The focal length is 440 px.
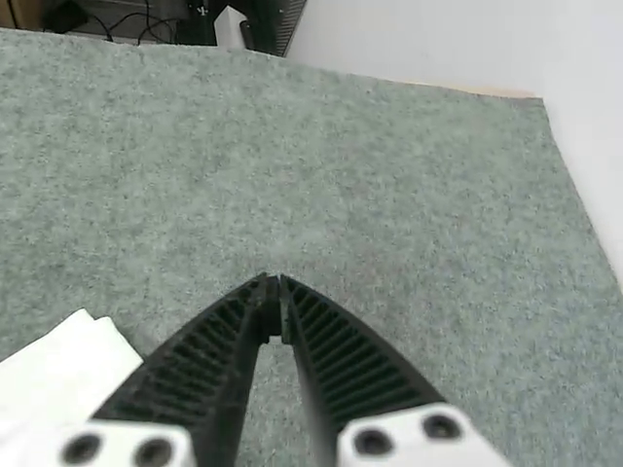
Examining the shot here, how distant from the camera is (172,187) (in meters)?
0.268

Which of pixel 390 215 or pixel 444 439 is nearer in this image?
pixel 444 439

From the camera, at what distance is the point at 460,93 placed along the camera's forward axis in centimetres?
38.0

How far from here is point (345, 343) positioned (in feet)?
0.333

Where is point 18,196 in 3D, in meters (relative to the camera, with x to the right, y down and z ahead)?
(-0.155, -0.017, 0.240)

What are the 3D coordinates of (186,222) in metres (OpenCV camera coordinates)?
(-0.071, -0.003, 0.262)

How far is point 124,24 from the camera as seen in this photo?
1.229 m

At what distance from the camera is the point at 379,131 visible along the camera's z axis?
0.336 meters

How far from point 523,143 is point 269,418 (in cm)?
30.4

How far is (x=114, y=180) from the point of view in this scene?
25.9 centimetres

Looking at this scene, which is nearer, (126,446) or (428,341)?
(126,446)

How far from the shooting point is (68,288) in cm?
22.8

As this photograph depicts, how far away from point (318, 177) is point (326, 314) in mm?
199

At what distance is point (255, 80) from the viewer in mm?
322

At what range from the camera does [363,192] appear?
1.014ft

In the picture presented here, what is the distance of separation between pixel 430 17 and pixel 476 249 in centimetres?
35.5

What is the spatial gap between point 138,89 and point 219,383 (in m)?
0.251

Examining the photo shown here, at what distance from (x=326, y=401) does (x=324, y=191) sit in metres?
0.220

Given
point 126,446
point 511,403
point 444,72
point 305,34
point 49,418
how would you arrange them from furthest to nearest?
point 305,34 > point 444,72 > point 511,403 > point 49,418 > point 126,446

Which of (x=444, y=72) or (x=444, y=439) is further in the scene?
(x=444, y=72)

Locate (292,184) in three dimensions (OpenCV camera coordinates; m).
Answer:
(-0.009, -0.029, 0.295)

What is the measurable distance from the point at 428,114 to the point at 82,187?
261mm

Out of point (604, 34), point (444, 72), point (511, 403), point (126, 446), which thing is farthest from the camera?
point (444, 72)
